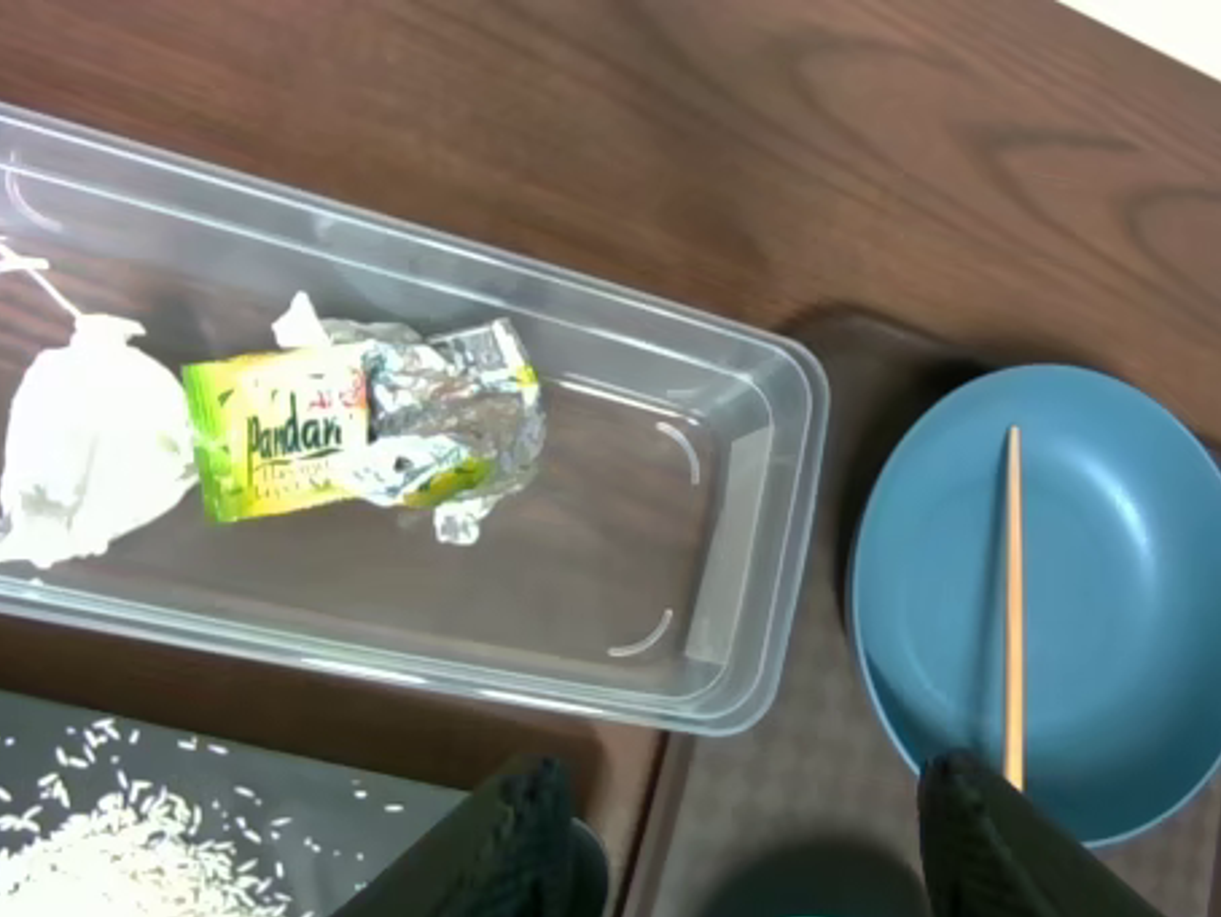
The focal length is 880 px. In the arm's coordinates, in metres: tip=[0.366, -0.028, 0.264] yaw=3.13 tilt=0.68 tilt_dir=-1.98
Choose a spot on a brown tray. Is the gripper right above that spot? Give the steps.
Brown tray: at (781, 816)
Going straight down, the gripper lands at: (546, 679)
Offset right in the image ≈ 0.106 m
Offset up in the image ≈ -0.061 m
Image right, in the arm's axes = (cos(yaw), sin(yaw)) = (cos(3.13), sin(3.13)) = (-1.000, 0.012)
Image up, in the arm's axes = (-sin(yaw), cos(yaw)) = (-0.012, -1.000)
Move = offset right × image right + offset up × image up = 0.106 × (-1.000, 0.012) + (-0.061) × (-0.012, -1.000) = (-0.105, 0.062) m
Goal = tip + move = (0.366, -0.028) + (-0.105, 0.062) = (0.261, 0.034) m
Length of the move = √((-0.105)² + 0.062²) = 0.122 m
Lined up (within 0.02 m)? 0.122 ≥ 0.02, so no
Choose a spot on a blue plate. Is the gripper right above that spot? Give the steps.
Blue plate: at (1141, 566)
Going straight down, the gripper lands at: (546, 679)
Offset right in the image ≈ 0.284 m
Offset up in the image ≈ 0.049 m
Image right, in the arm's axes = (cos(yaw), sin(yaw)) = (cos(3.13), sin(3.13)) = (-1.000, 0.012)
Image up, in the arm's axes = (-sin(yaw), cos(yaw)) = (-0.012, -1.000)
Move = offset right × image right + offset up × image up = 0.284 × (-1.000, 0.012) + 0.049 × (-0.012, -1.000) = (-0.285, -0.046) m
Goal = tip + move = (0.366, -0.028) + (-0.285, -0.046) = (0.081, -0.074) m
Length of the move = √((-0.285)² + (-0.046)²) = 0.289 m
Lined up (within 0.02 m)? 0.289 ≥ 0.02, so no
